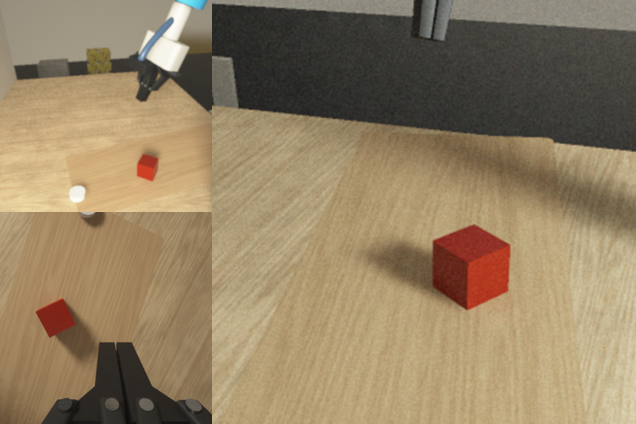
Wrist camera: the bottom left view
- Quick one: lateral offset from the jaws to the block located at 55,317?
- Close to 7.3 cm to the left.
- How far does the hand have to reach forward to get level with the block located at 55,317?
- The block located at 55,317 is 14.9 cm ahead.
